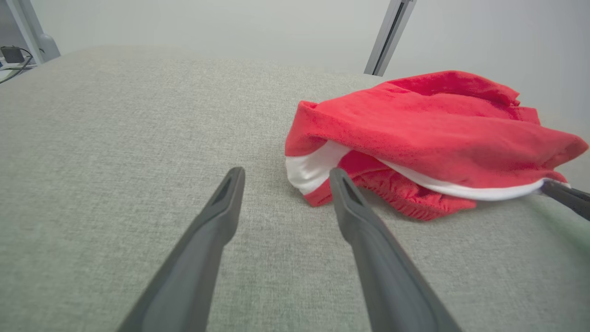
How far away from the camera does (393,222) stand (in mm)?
163

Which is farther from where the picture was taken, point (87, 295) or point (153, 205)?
point (153, 205)

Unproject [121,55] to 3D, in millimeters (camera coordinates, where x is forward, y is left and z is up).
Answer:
(307, 239, 144)

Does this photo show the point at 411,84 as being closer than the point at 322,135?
No

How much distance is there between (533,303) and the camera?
137mm

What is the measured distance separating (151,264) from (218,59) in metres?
0.297

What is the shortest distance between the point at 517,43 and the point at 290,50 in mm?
660

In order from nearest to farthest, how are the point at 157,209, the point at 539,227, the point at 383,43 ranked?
the point at 157,209 → the point at 539,227 → the point at 383,43

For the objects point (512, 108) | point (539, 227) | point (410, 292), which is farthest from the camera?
point (512, 108)

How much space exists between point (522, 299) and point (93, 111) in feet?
1.208

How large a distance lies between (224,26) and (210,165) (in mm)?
589

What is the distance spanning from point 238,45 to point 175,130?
1.791ft

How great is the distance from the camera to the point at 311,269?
0.133 m

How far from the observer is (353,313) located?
121mm

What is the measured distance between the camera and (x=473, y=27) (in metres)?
0.611

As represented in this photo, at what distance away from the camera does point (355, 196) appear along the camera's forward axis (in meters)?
0.088

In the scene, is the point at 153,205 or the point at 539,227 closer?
the point at 153,205

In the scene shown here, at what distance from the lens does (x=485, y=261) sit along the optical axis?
0.153m

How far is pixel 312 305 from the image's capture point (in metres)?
0.121

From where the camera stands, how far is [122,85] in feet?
0.799

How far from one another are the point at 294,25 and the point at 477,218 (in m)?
0.617

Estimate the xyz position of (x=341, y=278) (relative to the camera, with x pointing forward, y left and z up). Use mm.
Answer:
(132, -28, -70)

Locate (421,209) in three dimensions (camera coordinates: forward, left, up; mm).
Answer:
(161, -91, -36)
